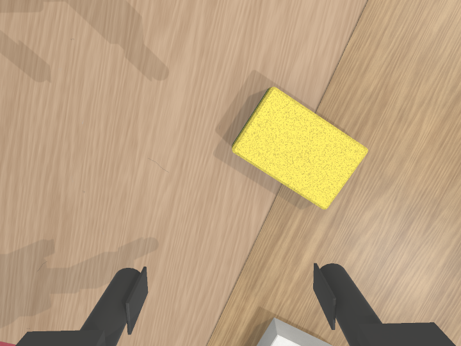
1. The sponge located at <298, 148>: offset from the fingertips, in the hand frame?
right by 5.5cm, up by 3.8cm, forward by 14.0cm
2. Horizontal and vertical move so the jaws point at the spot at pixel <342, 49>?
right by 9.3cm, up by 11.6cm
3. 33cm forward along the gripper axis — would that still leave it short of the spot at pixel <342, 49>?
no
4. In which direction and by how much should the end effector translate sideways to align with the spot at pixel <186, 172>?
left by 3.7cm
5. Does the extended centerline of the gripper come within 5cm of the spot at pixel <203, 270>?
no
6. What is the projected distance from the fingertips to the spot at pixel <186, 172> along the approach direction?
16.8cm
